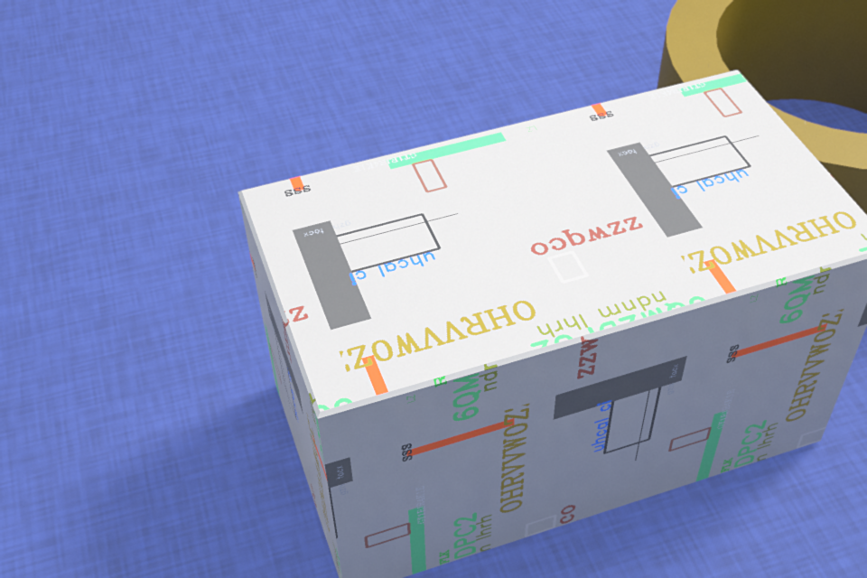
Question: How far does the box @ (554, 318) lie from the point of view of this shot, in inches?
Answer: I'd say 8.8 inches.

Question: Give the depth of the surface at (359, 146) relative to the camera. Measure in inches.
Answer: About 14.5 inches from the camera.

Question: Depth to the surface at (4, 452), please. Measure in inches.
Answer: Estimated at 11.4 inches.

Question: Tell me the distance between the camera and the surface at (296, 168). Measure in inches.
Answer: 14.2 inches.

Question: How far would I have to move to get from the box @ (554, 318) to the surface at (4, 452) in a straight line, in inches?
Answer: approx 6.0 inches

